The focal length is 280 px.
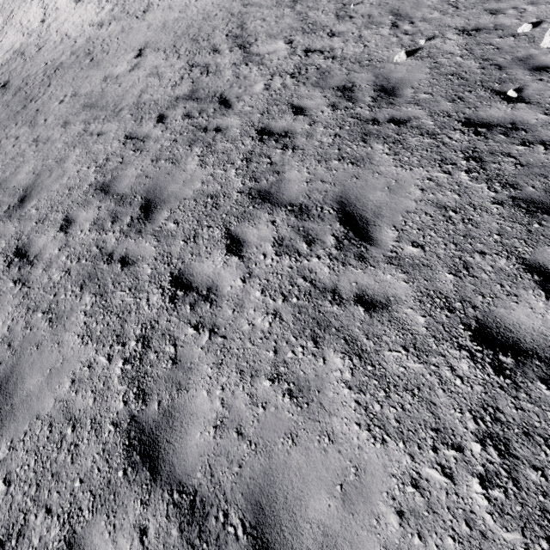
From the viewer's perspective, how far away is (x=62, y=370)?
12.8 ft

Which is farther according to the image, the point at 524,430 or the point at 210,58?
the point at 210,58

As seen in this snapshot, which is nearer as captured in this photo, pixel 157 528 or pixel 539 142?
pixel 157 528

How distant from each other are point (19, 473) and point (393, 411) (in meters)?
4.32

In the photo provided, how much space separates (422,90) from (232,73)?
5.77 metres

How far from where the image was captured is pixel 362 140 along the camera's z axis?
17.6ft

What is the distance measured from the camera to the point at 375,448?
104 inches

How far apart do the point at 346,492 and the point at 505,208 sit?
13.4 ft

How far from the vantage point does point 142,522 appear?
2.71m

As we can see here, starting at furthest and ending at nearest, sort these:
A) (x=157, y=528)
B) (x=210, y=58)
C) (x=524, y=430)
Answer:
(x=210, y=58) → (x=157, y=528) → (x=524, y=430)

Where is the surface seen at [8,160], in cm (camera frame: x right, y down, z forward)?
(-842, -362, 868)

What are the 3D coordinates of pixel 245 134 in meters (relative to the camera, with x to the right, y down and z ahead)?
(-0.70, -3.30, 6.46)

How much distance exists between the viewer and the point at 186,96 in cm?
840

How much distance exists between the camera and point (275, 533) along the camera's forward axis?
2.46 m

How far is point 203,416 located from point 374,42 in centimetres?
984

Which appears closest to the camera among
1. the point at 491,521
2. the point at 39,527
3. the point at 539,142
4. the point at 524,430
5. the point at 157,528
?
the point at 491,521

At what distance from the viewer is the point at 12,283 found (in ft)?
17.2

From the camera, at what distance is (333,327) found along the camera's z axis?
3400mm

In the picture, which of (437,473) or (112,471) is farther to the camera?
(112,471)

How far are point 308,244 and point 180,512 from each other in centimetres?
349

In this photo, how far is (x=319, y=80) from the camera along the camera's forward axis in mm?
7152

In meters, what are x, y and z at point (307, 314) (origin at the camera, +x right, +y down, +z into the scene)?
(0.42, 0.52, 3.57)

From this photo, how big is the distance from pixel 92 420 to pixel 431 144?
6655 mm
